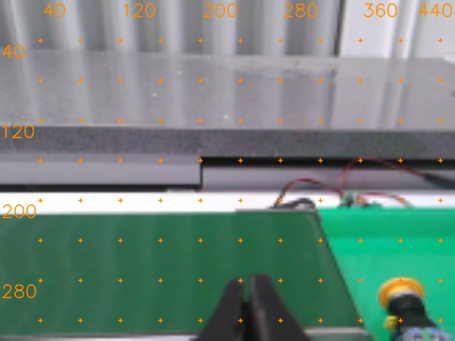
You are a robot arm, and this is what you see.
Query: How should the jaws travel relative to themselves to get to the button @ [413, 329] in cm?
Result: 12.2 centimeters right, 13.6 centimeters down and 16.7 centimeters forward.
